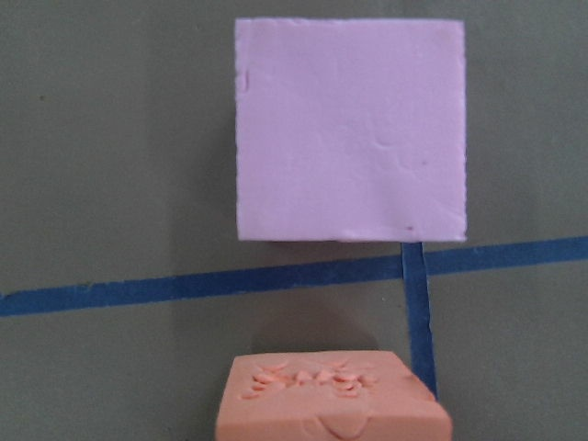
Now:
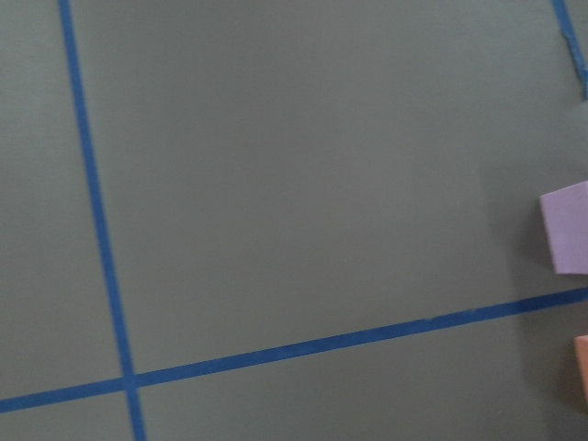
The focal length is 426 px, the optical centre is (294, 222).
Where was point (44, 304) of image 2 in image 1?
out of view
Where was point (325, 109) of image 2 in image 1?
out of view
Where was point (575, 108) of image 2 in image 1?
out of view
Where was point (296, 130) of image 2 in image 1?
out of view
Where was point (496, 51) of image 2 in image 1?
out of view
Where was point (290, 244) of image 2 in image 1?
out of view
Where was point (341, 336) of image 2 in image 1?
out of view
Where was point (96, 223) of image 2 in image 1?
out of view
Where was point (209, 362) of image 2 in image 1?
out of view
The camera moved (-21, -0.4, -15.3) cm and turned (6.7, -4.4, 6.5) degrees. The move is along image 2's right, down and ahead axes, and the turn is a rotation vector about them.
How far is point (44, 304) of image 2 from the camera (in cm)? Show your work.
Match in image 1: out of view, so can't triangulate
Estimated depth ≈ 33.7 cm
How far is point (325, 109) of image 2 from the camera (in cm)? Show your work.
Match in image 1: out of view, so can't triangulate
Estimated depth ≈ 34.0 cm
